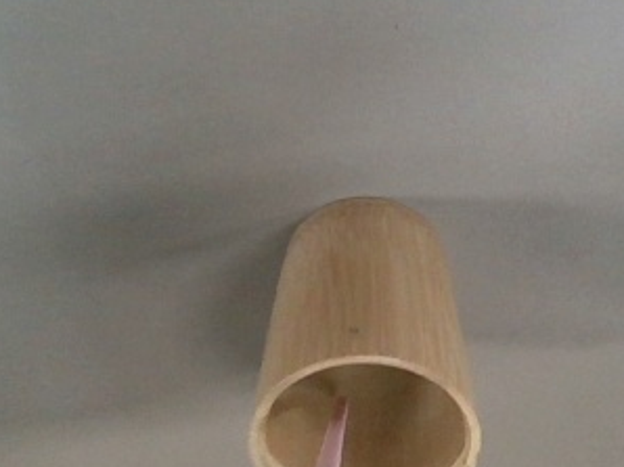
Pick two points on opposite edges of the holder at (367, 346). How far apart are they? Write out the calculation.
True size ≈ 7.7 cm
Edges: (267, 340), (469, 376)
Size in the image = √((469 − 267)² + (376 − 340)²) = 205 px
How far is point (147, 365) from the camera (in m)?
0.429
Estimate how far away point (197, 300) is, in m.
0.410
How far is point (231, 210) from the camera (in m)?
0.386
